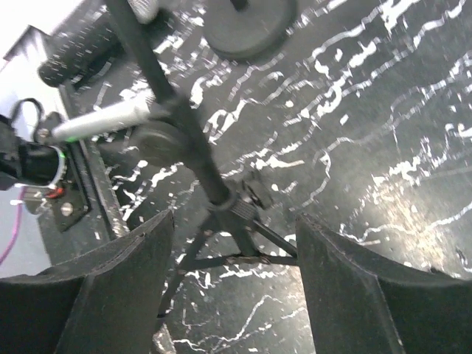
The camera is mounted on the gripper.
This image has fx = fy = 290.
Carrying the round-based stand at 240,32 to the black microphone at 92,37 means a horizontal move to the left in the frame.
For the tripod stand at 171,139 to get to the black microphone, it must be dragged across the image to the left.
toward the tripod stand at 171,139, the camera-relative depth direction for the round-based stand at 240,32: closer
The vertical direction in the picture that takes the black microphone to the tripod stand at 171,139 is down.
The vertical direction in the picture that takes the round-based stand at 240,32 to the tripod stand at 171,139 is down.
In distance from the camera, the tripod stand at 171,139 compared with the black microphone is closer.
